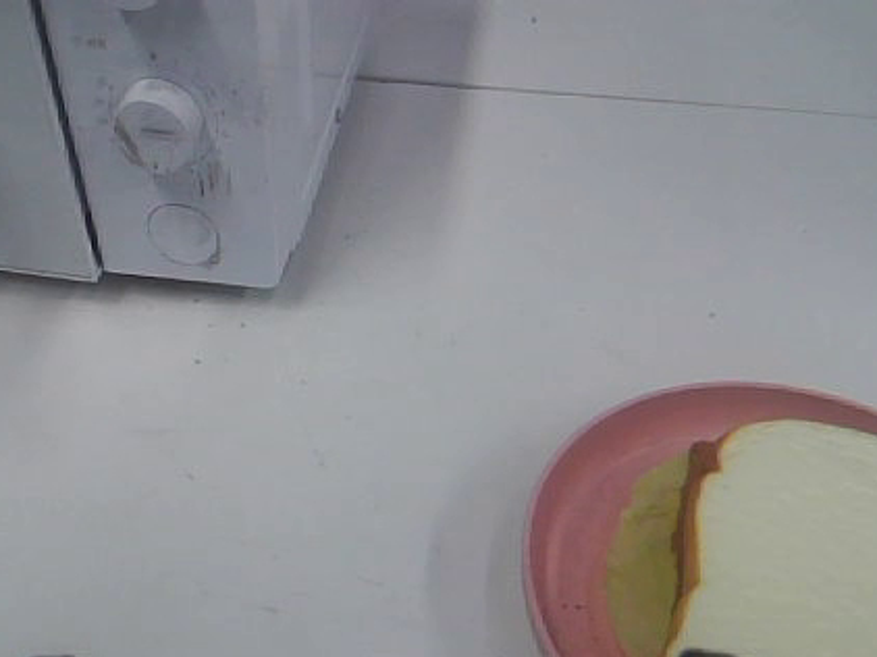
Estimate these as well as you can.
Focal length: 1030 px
* **breadth of the round button at (188,238) (centimeters):** 3.5
* **the round pink plate at (585,489) observed depth (centimeters):** 44.0
* **depth to the microwave at (75,140) (centimeters):** 48.2
* **width of the round white knob at (158,119) in scene (centimeters):** 3.8
* **depth at the round button at (188,238) (centimeters):** 51.4
